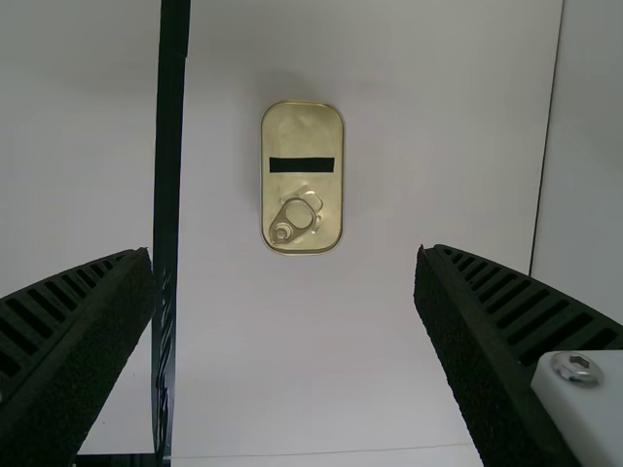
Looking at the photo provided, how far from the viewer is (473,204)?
1.061 feet

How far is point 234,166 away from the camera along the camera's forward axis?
11.41 inches

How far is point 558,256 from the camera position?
314 mm

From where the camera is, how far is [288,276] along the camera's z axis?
11.99 inches

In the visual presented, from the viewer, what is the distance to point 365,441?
1.080ft

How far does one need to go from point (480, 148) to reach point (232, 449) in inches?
12.76

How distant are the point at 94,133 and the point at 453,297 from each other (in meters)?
0.277

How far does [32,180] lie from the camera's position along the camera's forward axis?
0.882 feet

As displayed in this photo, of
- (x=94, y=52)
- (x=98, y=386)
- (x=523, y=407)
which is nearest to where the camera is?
(x=523, y=407)

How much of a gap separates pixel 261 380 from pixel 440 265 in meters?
0.246

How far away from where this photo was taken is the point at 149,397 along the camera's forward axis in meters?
0.297

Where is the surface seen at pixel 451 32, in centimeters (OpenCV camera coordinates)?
(11.2, -16.2, 30.6)

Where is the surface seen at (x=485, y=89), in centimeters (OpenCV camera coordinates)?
(14.4, -11.9, 31.5)

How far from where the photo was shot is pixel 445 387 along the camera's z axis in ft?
1.103

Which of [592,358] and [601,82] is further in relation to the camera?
[601,82]

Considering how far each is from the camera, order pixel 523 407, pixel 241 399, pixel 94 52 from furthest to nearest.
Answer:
pixel 241 399 → pixel 94 52 → pixel 523 407

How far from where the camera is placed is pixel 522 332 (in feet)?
0.251

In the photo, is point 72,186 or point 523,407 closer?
point 523,407

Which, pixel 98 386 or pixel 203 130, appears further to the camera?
pixel 203 130

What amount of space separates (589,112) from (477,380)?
30.9 centimetres

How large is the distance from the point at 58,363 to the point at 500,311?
88mm

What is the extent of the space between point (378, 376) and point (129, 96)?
29.4cm

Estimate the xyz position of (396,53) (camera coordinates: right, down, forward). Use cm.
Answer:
(6.7, -14.2, 30.1)
